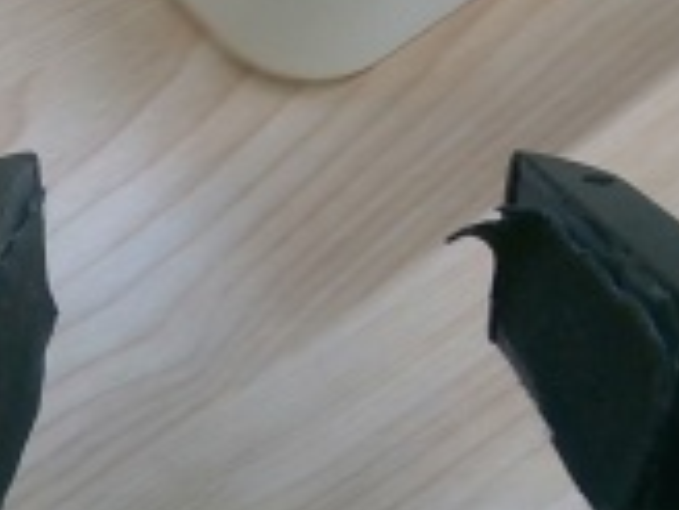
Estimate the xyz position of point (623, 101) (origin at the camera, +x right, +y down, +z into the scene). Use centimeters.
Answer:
(6.4, -3.5, 21.5)

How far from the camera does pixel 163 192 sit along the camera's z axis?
0.187 meters

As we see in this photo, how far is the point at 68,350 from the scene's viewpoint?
6.66 inches

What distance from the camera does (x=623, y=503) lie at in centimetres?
8.6

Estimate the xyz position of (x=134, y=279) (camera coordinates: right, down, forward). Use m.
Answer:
(-0.041, 0.005, 0.177)

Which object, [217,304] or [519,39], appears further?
[519,39]

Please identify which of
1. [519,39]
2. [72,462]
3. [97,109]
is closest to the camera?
[72,462]

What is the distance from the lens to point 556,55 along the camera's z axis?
0.218 m

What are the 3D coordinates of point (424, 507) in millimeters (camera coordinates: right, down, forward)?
(15, 46, 167)

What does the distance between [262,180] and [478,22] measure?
68mm

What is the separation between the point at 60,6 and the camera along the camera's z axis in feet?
0.669

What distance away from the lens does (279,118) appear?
0.199m

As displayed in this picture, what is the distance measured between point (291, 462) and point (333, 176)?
0.062 meters

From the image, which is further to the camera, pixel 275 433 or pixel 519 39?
pixel 519 39

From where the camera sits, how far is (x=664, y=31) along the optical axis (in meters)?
0.226

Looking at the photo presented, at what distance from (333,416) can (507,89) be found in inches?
3.46

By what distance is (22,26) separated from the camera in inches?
7.86

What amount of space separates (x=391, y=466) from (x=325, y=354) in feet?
0.080

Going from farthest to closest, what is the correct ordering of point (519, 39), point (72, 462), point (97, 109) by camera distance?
point (519, 39)
point (97, 109)
point (72, 462)

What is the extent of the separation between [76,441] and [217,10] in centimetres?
9.4

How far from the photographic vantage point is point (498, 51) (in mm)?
216

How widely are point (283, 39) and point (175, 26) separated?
3.5cm

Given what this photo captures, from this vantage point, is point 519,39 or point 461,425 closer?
point 461,425
